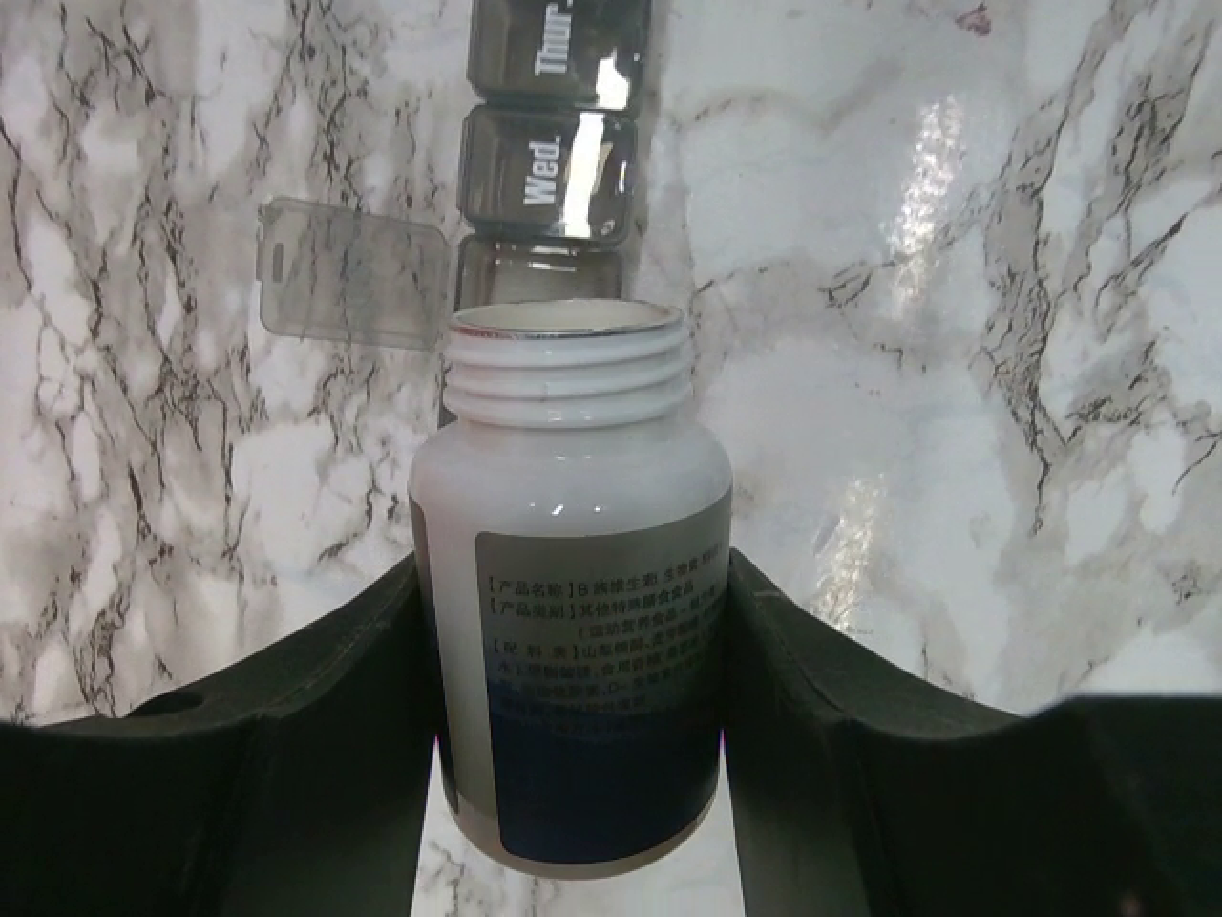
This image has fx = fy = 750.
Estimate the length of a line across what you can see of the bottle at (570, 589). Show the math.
Real span ≈ 4.4 cm
Edge pixels: (422, 589), (724, 589)
Span in the image = 724 − 422 = 302 px
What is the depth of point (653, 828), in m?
0.11
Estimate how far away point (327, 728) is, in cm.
8.3
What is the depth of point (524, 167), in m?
0.17
